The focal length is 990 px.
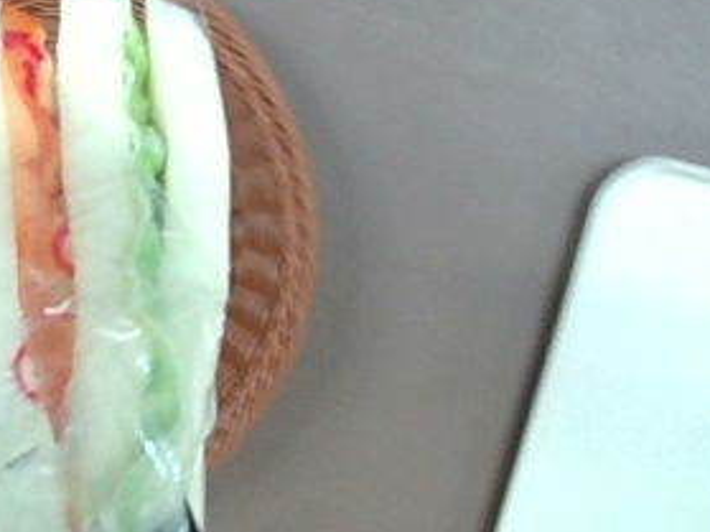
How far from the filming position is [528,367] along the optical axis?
1.798ft

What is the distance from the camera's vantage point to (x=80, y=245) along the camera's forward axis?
0.139 metres

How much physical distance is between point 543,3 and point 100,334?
424mm

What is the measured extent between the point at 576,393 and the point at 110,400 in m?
0.448

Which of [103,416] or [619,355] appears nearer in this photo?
[103,416]

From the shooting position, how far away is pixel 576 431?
55.4 cm

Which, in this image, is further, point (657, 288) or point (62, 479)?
point (657, 288)

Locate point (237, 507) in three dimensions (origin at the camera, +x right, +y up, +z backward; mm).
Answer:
(-64, -130, -543)

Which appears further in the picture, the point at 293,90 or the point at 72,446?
the point at 293,90

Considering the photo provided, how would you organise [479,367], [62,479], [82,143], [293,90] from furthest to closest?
[479,367] → [293,90] → [82,143] → [62,479]

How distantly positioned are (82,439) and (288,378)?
40.7 cm

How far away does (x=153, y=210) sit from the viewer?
145 millimetres

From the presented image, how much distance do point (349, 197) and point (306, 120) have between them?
4.6 centimetres

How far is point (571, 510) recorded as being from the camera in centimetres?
56.2

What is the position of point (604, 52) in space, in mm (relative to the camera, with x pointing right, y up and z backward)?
(127, 111, -520)

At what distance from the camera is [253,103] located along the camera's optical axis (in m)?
0.449

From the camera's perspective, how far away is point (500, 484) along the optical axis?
0.559 meters

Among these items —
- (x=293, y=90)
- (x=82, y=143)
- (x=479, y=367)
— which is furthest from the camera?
(x=479, y=367)

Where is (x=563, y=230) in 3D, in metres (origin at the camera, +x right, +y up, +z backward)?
(0.107, 0.020, -0.536)

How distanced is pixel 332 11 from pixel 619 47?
14.9 cm

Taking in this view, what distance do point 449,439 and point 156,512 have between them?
43.3cm

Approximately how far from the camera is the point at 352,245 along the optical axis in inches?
20.59

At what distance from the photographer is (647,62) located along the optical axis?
1.719 feet
